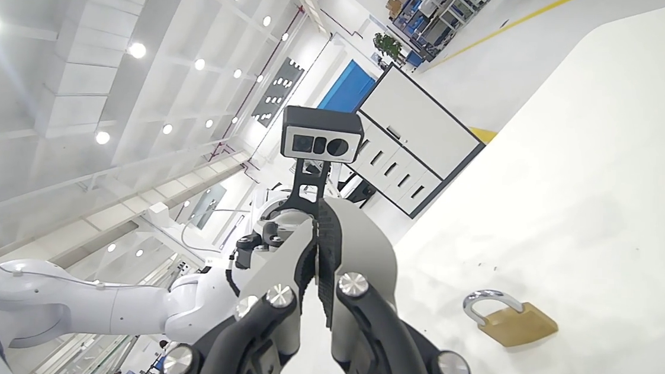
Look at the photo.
### Point to the padlock.
(518, 325)

